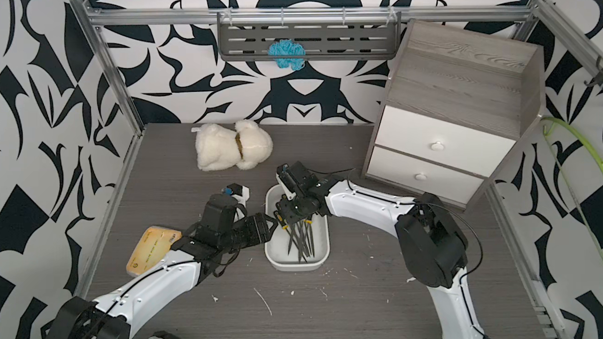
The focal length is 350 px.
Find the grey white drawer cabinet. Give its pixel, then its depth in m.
(455, 106), 0.832 m
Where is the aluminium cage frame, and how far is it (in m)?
(94, 16), 0.926 m
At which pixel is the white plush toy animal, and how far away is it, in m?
(218, 147), 1.010 m
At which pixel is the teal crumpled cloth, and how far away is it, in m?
(282, 47), 0.923 m
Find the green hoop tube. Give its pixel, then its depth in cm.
(549, 119), 87.3 cm
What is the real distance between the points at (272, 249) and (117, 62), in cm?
72.5
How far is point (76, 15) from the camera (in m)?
0.918
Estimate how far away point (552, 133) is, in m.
0.871
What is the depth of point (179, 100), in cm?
117.7
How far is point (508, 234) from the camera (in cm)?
101.9
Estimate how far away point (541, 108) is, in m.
0.717
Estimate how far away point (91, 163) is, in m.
0.995
